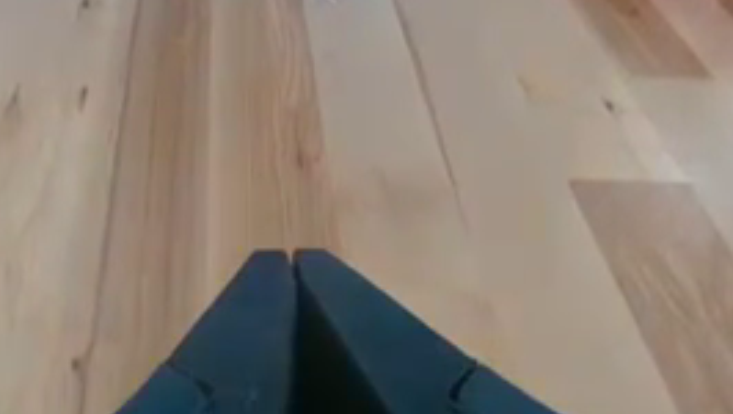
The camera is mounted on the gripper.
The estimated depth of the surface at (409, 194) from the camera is 323 millimeters.
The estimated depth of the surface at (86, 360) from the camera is 245 millimeters.
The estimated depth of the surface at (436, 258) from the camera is 301 millimeters.
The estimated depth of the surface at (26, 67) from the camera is 350 millimeters.
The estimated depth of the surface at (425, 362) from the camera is 77 millimeters.
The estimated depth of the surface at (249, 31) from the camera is 396 millimeters.
